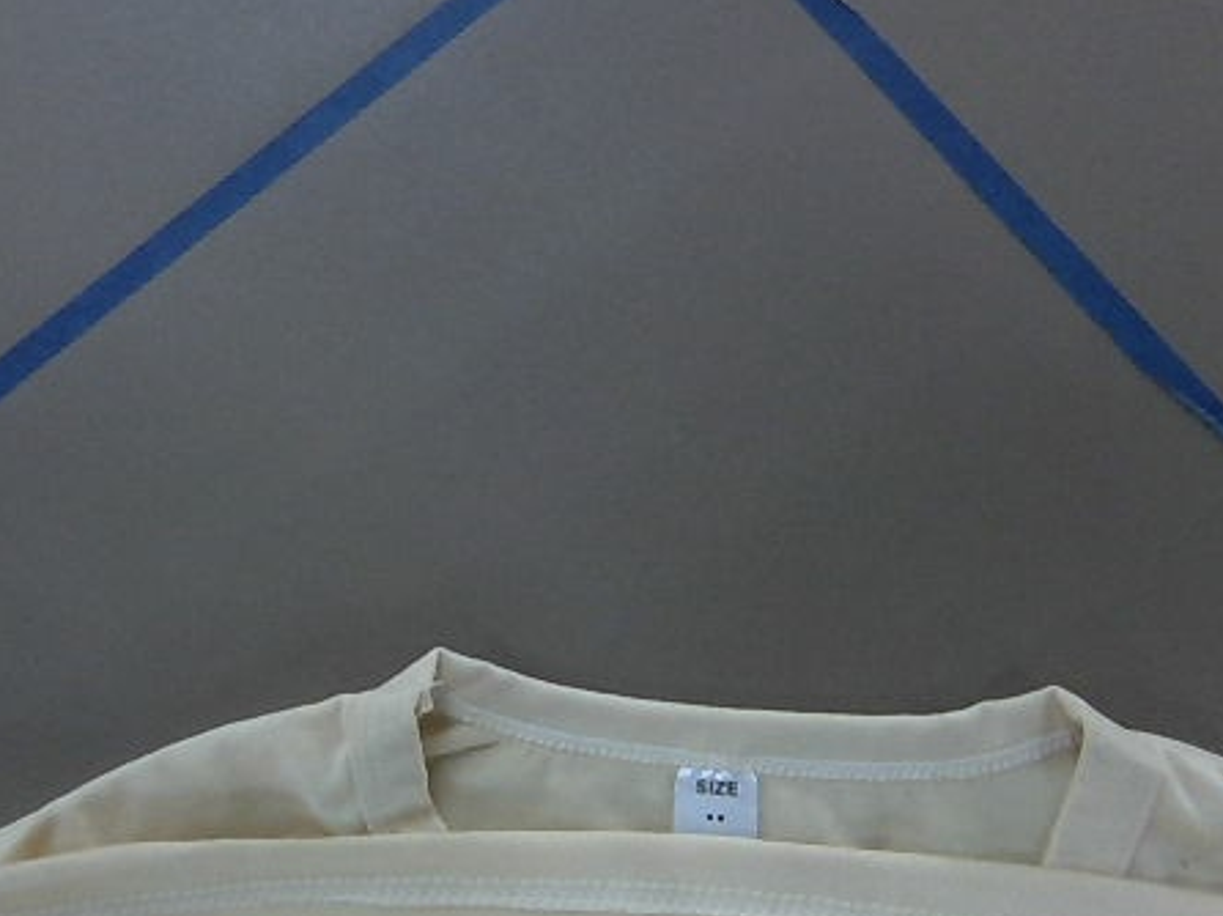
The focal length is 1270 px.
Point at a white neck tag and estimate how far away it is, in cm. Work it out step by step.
Position in the image: (714, 802)
Edge pixels: (674, 798), (754, 804)
Apparent size = sqrt((754 - 674)**2 + (804 - 798)**2) = 80 px
Actual size ~ 1.9 cm
Distance from the camera = focal length * actual size / apparent size = 1270 * 1.9 / 80 = 30.2 cm
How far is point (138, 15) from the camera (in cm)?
36.4
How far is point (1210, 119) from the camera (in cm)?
32.7
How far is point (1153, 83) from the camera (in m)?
0.33
